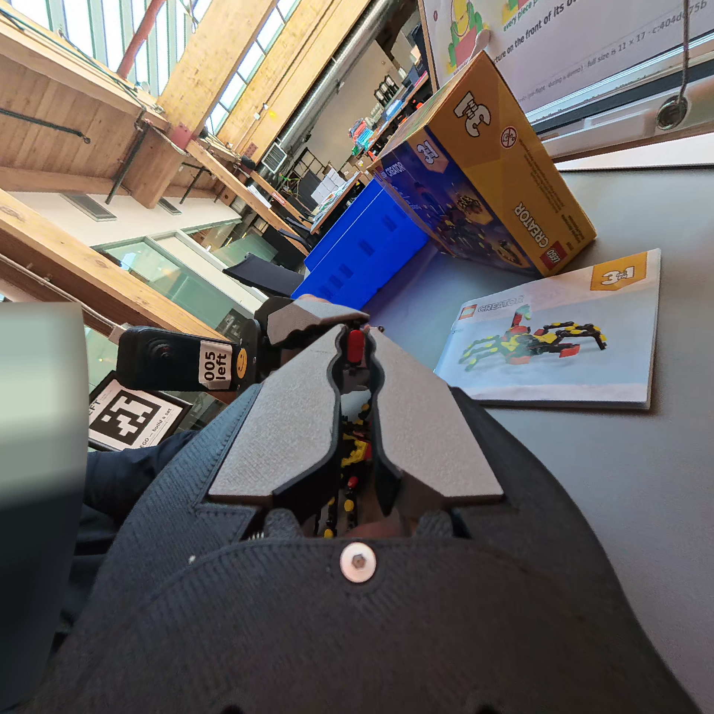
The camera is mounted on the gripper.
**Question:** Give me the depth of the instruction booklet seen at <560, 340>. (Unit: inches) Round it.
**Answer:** 7 inches

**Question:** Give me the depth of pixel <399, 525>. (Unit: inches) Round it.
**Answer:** 8 inches

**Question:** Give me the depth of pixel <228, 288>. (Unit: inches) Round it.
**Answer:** 194 inches

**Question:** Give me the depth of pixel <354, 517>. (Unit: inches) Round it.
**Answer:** 9 inches

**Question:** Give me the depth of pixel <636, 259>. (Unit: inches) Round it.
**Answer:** 7 inches

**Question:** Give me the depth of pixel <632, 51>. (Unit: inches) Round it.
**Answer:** 6 inches

